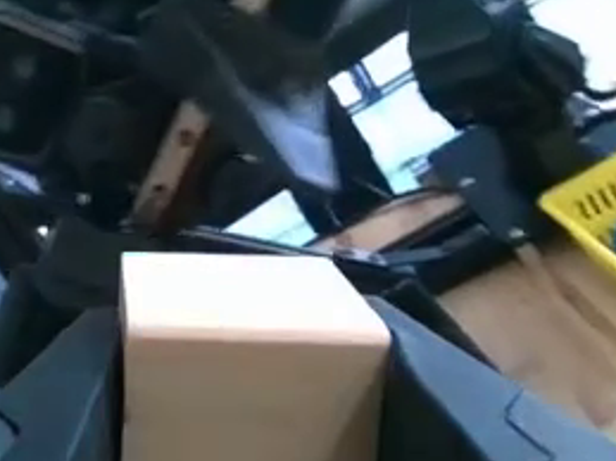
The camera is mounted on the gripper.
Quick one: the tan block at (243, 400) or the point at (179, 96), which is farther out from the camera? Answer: the point at (179, 96)
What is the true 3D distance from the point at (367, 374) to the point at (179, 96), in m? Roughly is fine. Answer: 0.17 meters
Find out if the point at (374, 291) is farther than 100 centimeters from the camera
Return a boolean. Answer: false
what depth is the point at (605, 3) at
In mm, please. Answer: 3379 millimeters
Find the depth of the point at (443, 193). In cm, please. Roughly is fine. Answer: 73 centimeters
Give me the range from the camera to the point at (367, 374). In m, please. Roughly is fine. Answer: 0.09 meters
